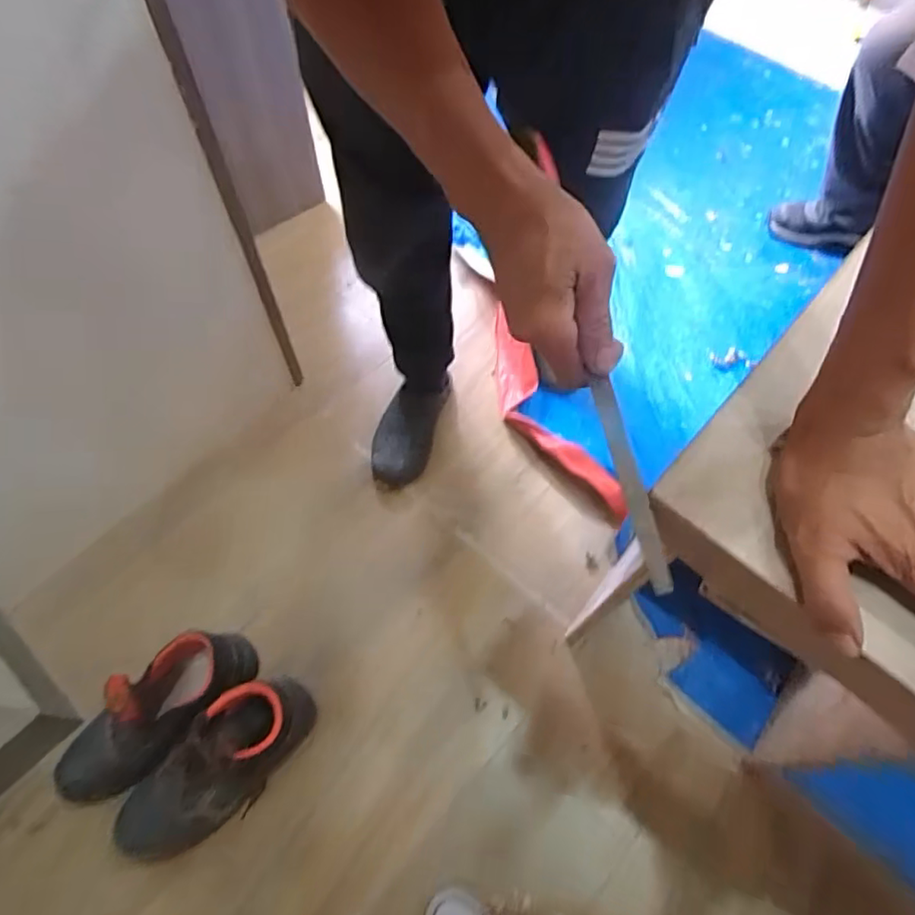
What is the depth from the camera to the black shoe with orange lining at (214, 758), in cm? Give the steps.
Edge pixels: (294, 679), (133, 860)
True span across the line of sight ~ 31.3 cm
Span in the image = sqrt((294 - 133)**2 + (860 - 679)**2) = 242 px
Focal length ~ 600 px
Distance = focal length * true span / span in the image = 600 * 31.3 / 242 = 77.6 cm
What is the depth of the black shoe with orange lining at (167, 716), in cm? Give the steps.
Edge pixels: (61, 796), (240, 634)
True span across the line of sight ~ 32.4 cm
Span in the image = sqrt((240 - 61)**2 + (796 - 634)**2) = 241 px
Distance = focal length * true span / span in the image = 600 * 32.4 / 241 = 80.7 cm
